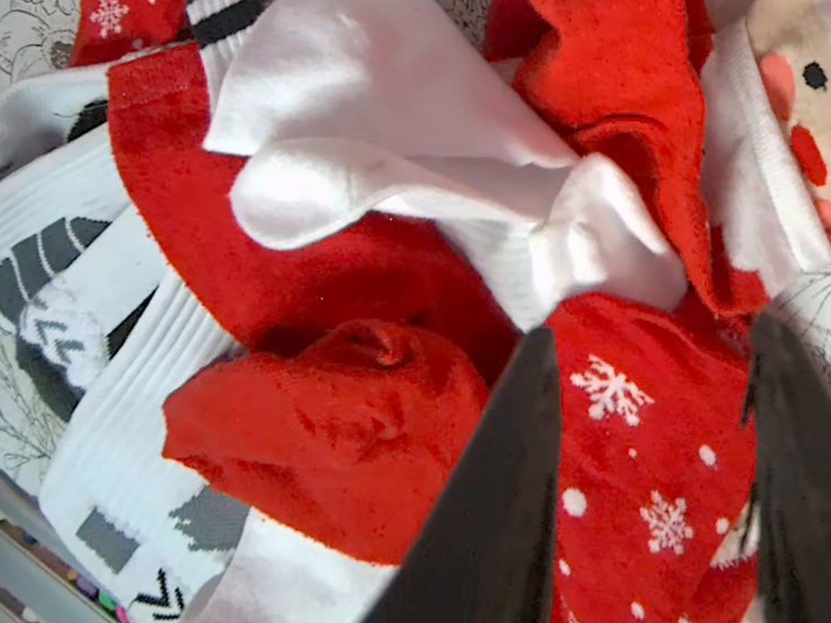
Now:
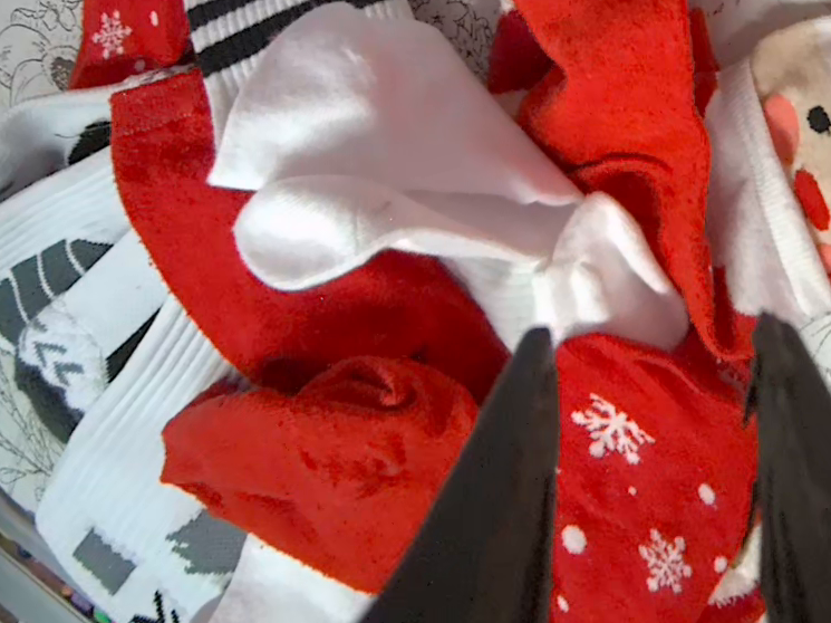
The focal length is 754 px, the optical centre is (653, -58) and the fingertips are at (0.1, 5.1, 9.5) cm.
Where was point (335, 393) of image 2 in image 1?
[332, 355]
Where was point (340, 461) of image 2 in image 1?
[338, 422]
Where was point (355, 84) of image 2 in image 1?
[349, 48]
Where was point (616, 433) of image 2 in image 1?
[615, 395]
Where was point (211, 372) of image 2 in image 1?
[212, 347]
